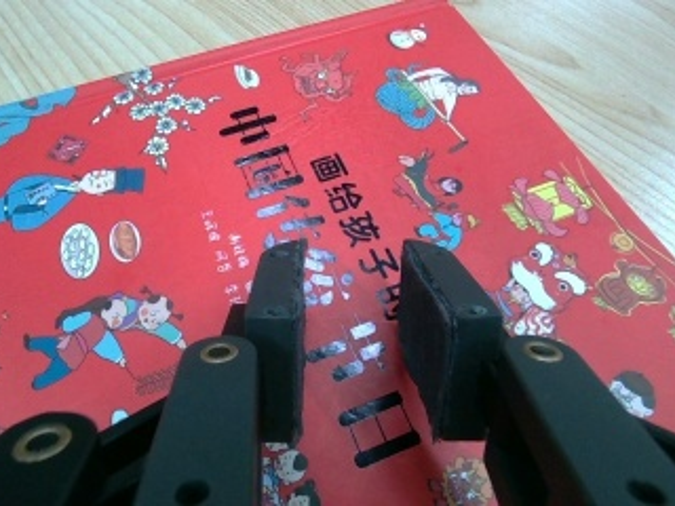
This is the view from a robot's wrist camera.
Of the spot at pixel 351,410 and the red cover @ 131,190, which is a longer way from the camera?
red cover @ 131,190
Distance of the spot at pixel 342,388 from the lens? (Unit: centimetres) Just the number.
10.4
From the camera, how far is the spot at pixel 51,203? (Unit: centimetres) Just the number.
12.6
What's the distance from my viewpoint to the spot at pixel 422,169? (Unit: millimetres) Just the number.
136
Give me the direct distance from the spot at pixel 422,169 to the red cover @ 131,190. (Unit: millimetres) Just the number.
85
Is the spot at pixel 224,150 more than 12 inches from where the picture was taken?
Nope.
